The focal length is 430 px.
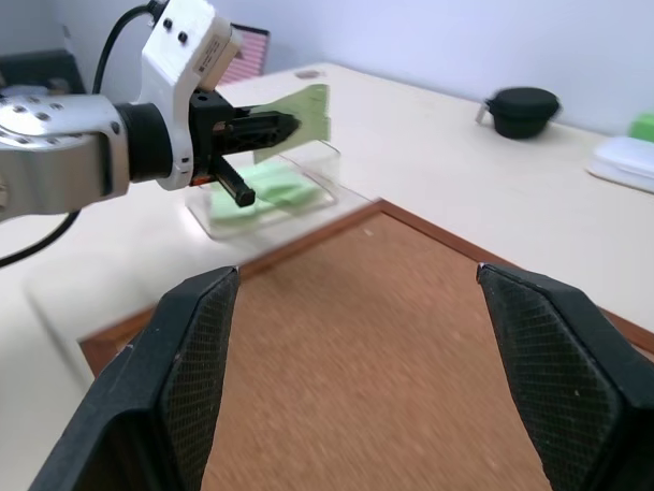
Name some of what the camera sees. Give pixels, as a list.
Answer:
- clear box (265, 192)

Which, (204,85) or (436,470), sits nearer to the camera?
(436,470)

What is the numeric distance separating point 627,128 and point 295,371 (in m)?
0.525

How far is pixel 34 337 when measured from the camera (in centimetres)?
27.8

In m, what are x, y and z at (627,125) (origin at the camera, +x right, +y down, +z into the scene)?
(0.372, -0.149, 0.524)

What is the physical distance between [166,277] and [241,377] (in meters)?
0.110

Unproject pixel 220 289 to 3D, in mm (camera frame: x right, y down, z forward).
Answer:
(-21, 9, 85)

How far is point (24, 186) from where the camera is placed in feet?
0.659

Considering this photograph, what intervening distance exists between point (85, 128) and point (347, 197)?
10.07 inches

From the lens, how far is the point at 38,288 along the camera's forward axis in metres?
0.314

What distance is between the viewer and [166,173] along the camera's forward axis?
0.254 m

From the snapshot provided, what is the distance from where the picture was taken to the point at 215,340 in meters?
0.080

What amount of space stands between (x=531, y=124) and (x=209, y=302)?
0.538m

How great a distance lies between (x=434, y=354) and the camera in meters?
0.268

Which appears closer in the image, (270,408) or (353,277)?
(270,408)

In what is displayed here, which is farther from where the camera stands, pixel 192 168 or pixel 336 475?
pixel 192 168

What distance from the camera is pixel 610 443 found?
59 millimetres

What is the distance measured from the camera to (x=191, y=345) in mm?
67
